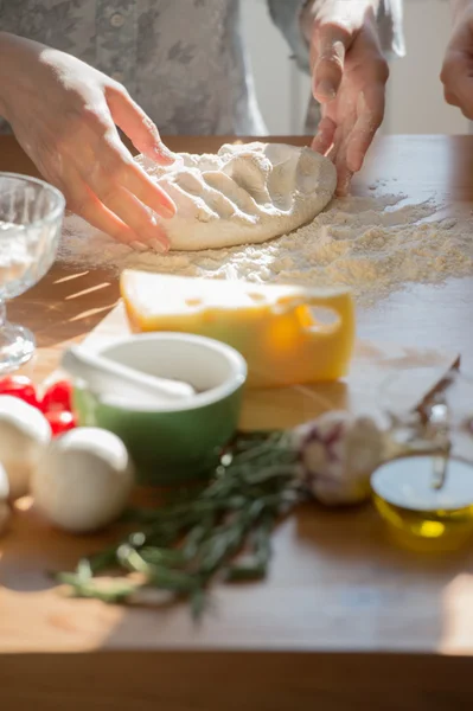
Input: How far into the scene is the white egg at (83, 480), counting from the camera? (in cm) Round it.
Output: approx. 82 centimetres
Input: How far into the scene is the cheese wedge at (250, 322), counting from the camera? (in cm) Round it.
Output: approx. 98 centimetres
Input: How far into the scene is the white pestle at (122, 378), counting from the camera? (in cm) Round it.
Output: approx. 87 centimetres
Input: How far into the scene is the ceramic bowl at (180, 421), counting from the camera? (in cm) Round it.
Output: approx. 85 centimetres
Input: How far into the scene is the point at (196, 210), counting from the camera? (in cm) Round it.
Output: approx. 125 centimetres
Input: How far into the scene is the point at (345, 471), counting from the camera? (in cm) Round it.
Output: approx. 84 centimetres
